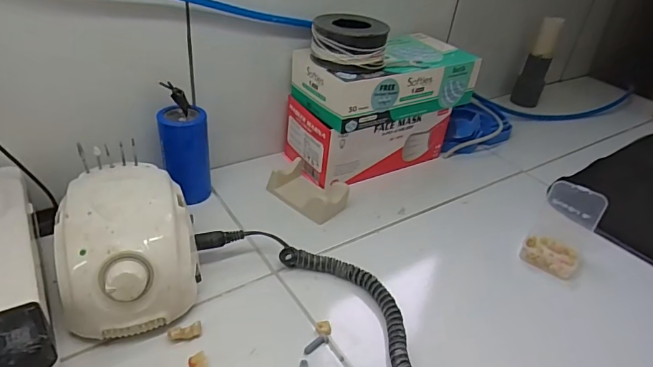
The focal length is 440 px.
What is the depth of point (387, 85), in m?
0.52
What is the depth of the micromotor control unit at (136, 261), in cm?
38.9
